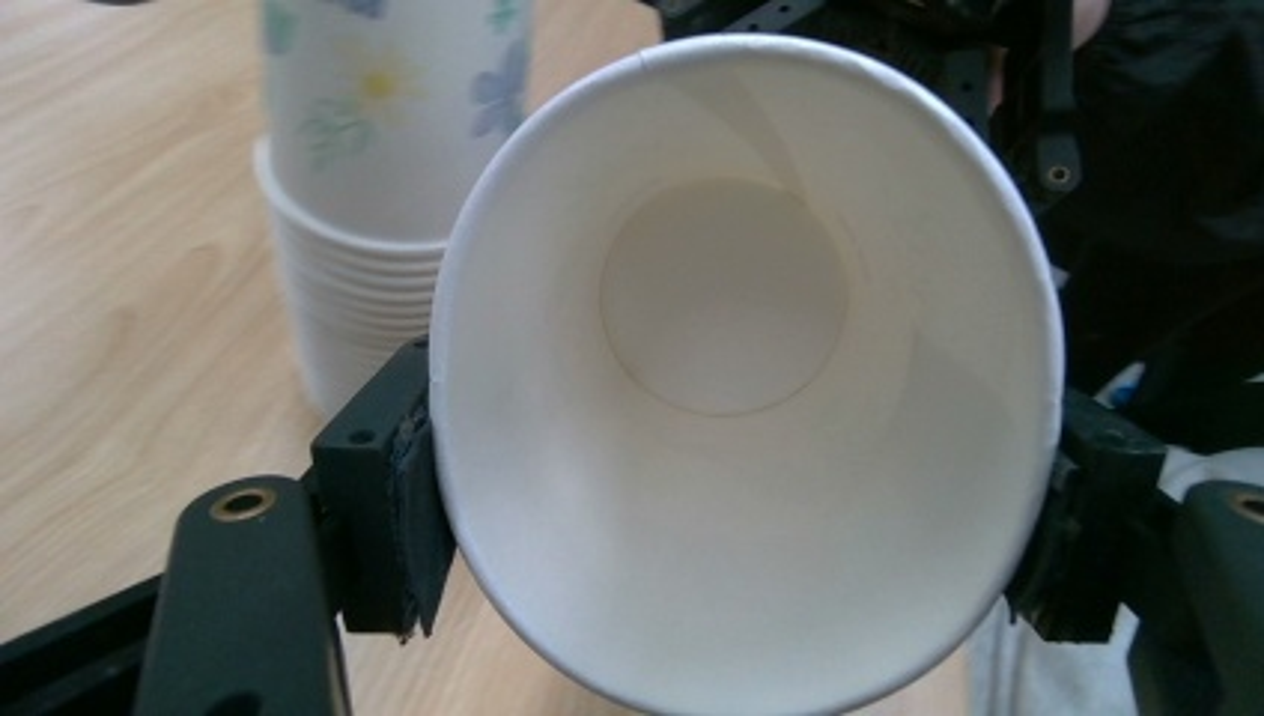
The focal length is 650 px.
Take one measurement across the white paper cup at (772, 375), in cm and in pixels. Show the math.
True size ≈ 7.3 cm
Opposite edges: (433, 375), (1059, 375)
Apparent size = 1059 - 433 = 626 px
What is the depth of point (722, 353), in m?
0.12
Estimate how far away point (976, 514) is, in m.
0.08
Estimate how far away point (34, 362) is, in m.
0.22
